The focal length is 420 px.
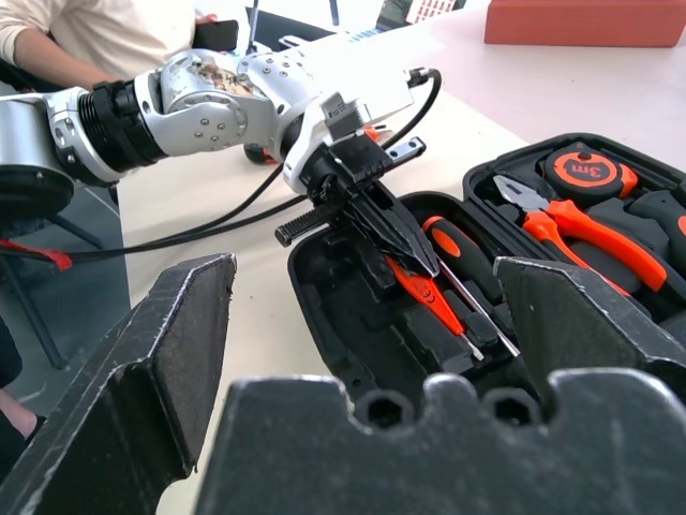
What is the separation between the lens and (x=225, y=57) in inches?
11.72

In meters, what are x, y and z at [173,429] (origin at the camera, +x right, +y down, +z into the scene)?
(-0.025, 0.026, 0.063)

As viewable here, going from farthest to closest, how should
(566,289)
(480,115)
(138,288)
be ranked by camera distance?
(480,115)
(138,288)
(566,289)

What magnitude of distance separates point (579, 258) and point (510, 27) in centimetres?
44.7

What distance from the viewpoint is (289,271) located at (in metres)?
0.286

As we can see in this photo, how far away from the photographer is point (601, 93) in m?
0.469

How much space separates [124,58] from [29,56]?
0.185 meters

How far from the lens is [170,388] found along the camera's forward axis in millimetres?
62

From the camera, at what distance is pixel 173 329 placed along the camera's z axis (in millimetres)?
63

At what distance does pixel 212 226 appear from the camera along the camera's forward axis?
375 mm

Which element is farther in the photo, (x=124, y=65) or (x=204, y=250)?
(x=124, y=65)

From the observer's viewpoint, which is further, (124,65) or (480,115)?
(124,65)

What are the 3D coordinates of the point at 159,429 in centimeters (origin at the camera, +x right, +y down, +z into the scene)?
(-2.6, 2.6, 6.2)

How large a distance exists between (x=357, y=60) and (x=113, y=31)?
0.945m

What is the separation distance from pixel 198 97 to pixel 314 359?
0.184m

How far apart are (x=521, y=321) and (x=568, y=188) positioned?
10.39 inches

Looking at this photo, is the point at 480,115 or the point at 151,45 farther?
the point at 151,45

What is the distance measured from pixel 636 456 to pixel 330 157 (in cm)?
23.8

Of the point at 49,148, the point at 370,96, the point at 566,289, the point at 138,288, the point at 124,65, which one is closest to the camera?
the point at 566,289

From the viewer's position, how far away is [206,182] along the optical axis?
430 mm

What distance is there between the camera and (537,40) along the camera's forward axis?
581mm

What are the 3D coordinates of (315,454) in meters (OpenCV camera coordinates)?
(-0.002, 0.020, 0.042)

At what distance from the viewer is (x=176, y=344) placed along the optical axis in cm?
6.4
